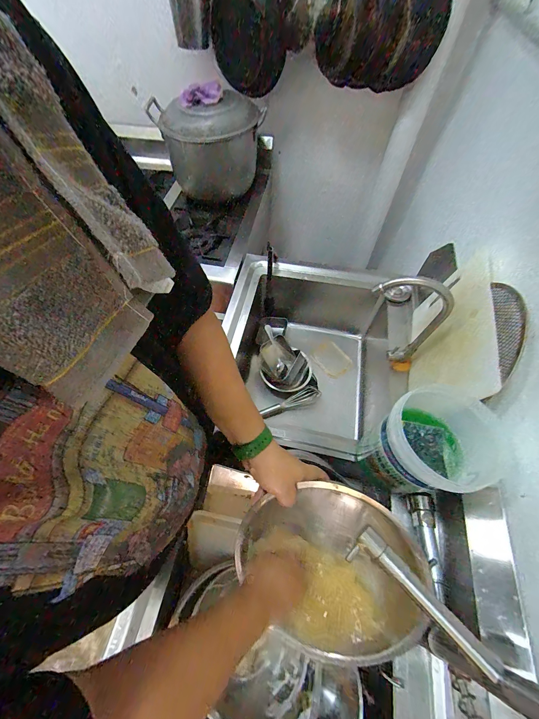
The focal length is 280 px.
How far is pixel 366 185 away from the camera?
4.138 feet

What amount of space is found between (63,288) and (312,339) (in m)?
0.96

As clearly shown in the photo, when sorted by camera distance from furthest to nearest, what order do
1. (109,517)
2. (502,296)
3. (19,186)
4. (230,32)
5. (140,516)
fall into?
(230,32), (502,296), (140,516), (109,517), (19,186)

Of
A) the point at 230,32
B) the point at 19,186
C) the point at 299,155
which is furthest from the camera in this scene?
the point at 299,155

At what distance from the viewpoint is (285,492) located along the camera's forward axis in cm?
40.8

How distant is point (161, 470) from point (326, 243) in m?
1.51

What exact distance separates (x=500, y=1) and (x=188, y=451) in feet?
3.26

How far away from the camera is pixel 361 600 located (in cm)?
45.6

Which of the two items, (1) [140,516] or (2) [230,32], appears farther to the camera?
(2) [230,32]

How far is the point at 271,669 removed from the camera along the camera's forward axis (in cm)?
52.8

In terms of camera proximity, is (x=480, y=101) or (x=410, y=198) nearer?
(x=480, y=101)

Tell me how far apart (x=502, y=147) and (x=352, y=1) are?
0.54 metres

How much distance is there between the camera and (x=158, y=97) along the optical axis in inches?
35.33

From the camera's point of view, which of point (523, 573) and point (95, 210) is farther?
point (523, 573)

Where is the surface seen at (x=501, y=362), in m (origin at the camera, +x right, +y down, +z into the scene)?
(0.388, 0.007, 0.501)

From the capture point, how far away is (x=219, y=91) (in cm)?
86.8

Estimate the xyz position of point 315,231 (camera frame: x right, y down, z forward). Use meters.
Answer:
(0.234, -0.674, 1.510)

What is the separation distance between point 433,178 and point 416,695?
1.40 metres

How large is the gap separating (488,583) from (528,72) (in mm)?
932

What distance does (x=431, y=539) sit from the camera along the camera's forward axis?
0.53 meters

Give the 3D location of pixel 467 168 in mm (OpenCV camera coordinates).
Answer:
(640, -621, 975)

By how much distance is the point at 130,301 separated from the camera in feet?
0.66

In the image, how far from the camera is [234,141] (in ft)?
2.80
